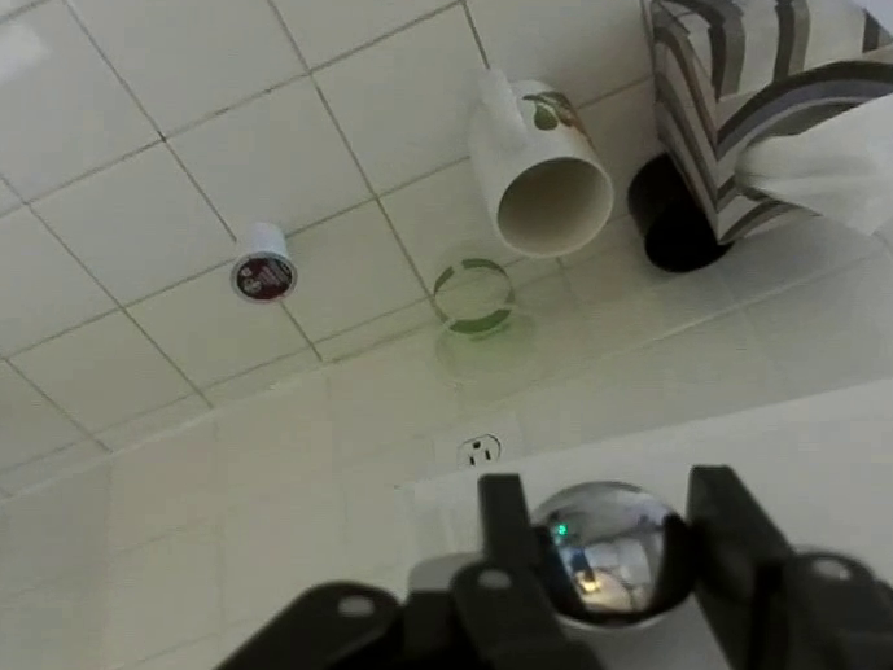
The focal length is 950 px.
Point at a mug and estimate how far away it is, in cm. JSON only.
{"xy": [542, 175], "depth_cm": 65.2}
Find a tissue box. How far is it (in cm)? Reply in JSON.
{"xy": [778, 56], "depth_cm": 56.1}
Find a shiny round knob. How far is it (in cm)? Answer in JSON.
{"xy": [611, 587], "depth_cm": 16.0}
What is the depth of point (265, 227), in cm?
70.3
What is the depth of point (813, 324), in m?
0.669
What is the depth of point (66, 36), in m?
0.590
